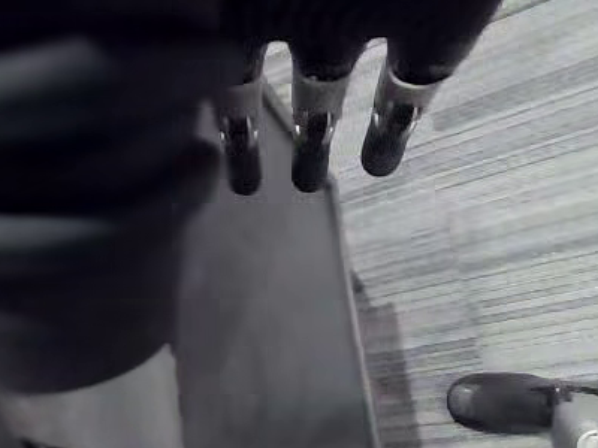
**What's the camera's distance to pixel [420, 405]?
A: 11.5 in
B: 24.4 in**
B

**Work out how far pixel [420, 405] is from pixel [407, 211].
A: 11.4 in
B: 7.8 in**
A

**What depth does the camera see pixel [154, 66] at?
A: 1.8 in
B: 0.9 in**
A

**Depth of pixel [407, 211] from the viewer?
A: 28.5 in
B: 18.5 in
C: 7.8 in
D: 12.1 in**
A

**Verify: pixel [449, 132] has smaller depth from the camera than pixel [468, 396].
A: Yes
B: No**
B

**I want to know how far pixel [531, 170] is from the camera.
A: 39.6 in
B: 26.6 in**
B

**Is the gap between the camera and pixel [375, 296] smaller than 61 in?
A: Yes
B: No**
A

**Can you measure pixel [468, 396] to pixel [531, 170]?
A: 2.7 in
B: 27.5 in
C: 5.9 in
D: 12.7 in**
D

